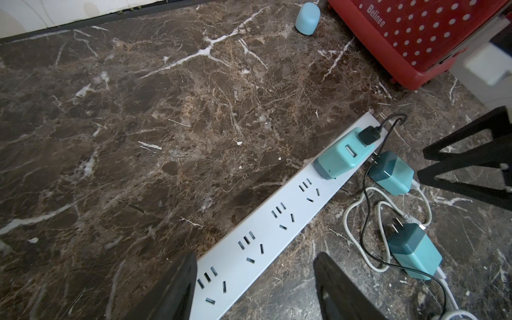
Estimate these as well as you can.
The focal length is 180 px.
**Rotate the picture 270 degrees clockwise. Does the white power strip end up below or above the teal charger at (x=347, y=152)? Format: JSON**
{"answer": "below"}

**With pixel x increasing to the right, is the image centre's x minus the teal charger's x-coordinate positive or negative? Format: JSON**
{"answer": "negative"}

